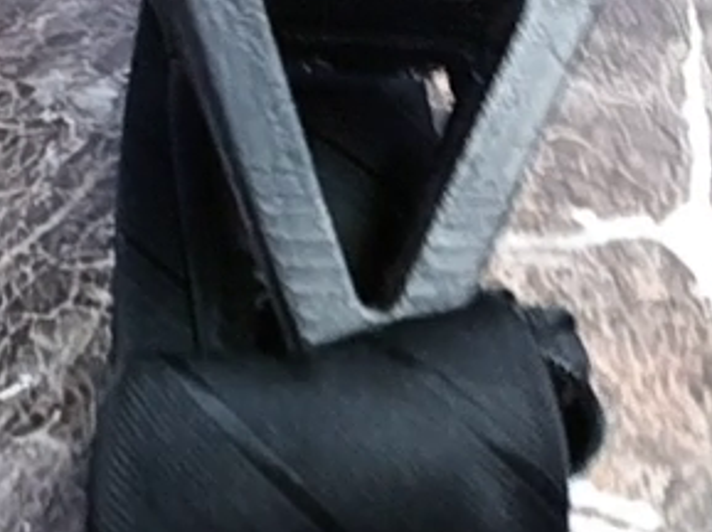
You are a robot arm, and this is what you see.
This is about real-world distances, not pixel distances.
[INFO] the point at (230, 405) → the point at (503, 129) length: 5.2 centimetres.
[INFO] camera depth of the point at (264, 153): 10.5 centimetres.
[INFO] lens-to-point at (503, 129) distance: 11.2 centimetres.
[INFO] camera-to-point at (676, 23) distance: 22.1 centimetres.
